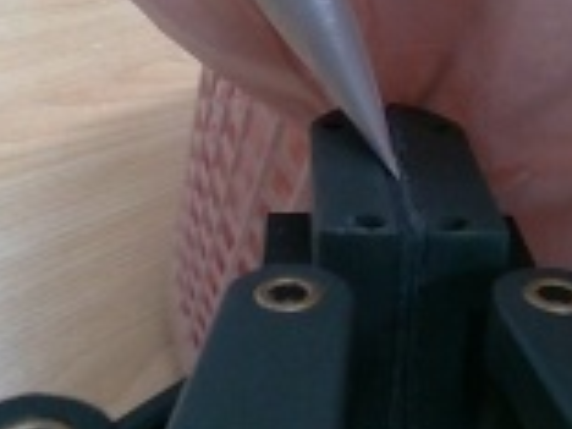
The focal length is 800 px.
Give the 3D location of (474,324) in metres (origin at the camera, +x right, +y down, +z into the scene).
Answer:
(0.021, 0.012, 0.088)

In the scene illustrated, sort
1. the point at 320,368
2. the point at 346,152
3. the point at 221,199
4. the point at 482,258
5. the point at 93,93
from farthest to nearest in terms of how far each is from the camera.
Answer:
the point at 93,93 > the point at 221,199 > the point at 346,152 > the point at 482,258 > the point at 320,368

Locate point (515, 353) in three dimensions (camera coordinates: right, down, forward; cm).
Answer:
(2.1, 1.3, 7.1)

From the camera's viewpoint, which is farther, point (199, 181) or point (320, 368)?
point (199, 181)

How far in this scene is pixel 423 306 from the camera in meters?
0.09

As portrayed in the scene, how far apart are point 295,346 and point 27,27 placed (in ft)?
0.94

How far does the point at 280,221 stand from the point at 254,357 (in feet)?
0.12

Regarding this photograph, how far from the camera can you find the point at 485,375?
8.1 centimetres

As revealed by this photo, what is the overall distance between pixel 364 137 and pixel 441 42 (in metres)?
0.02

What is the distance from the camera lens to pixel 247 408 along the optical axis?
0.06 metres

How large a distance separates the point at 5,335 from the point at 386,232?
0.647ft

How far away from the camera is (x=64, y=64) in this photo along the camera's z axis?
318mm

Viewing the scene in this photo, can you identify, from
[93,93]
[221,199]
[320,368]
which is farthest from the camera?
[93,93]

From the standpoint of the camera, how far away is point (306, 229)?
0.10 metres

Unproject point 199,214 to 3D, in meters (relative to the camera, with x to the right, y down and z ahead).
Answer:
(-0.023, 0.000, 0.219)

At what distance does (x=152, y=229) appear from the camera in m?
0.29

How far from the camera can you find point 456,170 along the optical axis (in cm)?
10.0

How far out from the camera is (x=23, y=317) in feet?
0.85

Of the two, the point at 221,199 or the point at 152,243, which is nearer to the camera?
the point at 221,199

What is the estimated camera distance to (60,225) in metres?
0.28

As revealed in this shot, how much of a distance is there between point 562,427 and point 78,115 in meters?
0.27

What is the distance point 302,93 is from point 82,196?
0.567 feet
